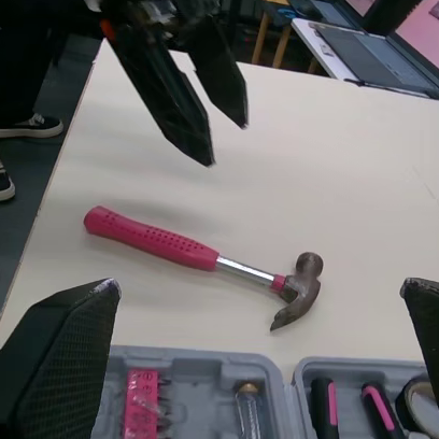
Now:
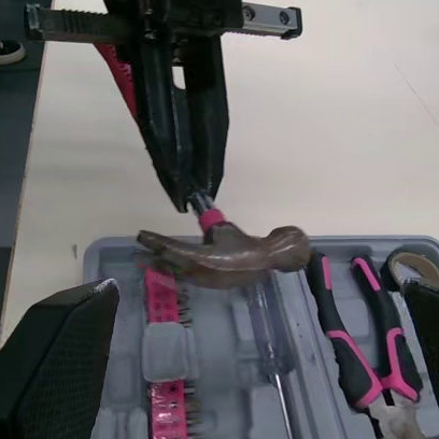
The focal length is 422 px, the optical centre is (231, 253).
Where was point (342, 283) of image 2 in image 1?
[350, 414]
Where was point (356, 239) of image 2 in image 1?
[368, 363]
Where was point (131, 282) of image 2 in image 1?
[111, 396]
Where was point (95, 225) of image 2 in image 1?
hidden
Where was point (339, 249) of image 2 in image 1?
[349, 373]
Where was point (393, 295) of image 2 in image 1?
[409, 436]
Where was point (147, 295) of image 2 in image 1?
[124, 416]
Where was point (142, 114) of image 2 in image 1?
moved
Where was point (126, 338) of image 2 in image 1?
out of view
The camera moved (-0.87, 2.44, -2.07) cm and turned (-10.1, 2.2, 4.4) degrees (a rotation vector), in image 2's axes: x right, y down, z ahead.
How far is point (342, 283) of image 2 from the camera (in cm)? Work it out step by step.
Match in image 1: (350, 414)
Lens distortion: small
Corrected for the turn = (350, 414) rotated by (10.1, -2.2, -4.4) degrees = (336, 324)
Shift in y = 324 - 283 = 41 px
Pixels from centre = 324 - 253 = 71 px
Depth = (focal length * move down - pixels from centre * move ahead) / shift = (422 * 2.44 - 71 * (-2.07)) / 41 = (1029.68 - (-146.97)) / 41 = 1176.65 / 41 = 28.7 cm
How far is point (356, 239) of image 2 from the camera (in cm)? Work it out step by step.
Match in image 1: (368, 363)
Lens distortion: small
Corrected for the turn = (368, 363) rotated by (10.1, -2.2, -4.4) degrees = (352, 276)
Shift in y = 276 - 239 = 37 px
Pixels from centre = 276 - 253 = 23 px
Depth = (focal length * move down - pixels from centre * move ahead) / shift = (422 * 2.44 - 23 * (-2.07)) / 37 = (1029.68 - (-47.61)) / 37 = 1077.29 / 37 = 29.1 cm
